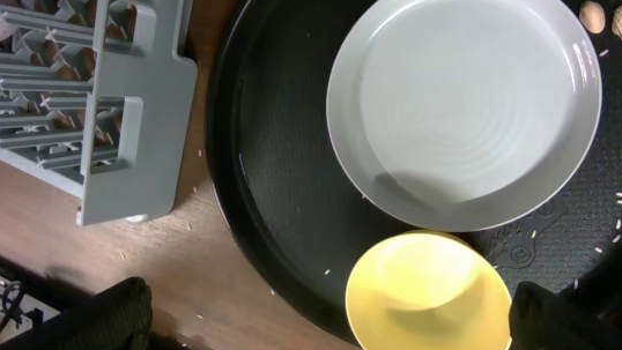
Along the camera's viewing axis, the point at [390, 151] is 30 cm out.
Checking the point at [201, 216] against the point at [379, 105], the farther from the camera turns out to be the point at [201, 216].
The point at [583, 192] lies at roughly 26 cm from the camera.
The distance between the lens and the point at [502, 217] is 27 cm.
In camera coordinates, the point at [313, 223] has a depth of 34 cm.
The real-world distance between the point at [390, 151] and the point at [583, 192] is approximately 14 cm.
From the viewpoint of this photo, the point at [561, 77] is 25 cm away.
